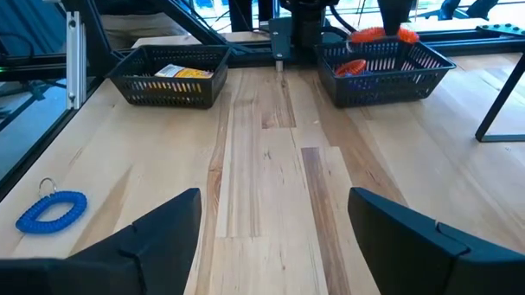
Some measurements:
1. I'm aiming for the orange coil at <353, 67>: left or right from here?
right
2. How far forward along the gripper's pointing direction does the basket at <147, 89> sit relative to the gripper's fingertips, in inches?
about 11.6 inches
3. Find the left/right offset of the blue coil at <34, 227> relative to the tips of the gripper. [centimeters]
left 21.0 centimeters
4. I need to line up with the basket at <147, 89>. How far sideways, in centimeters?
left 15.8 centimeters
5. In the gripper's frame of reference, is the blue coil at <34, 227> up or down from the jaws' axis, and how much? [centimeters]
down 9.9 centimeters
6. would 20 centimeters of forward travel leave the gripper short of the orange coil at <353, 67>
yes
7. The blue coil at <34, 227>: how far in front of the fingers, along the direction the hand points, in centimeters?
about 11.4 centimeters
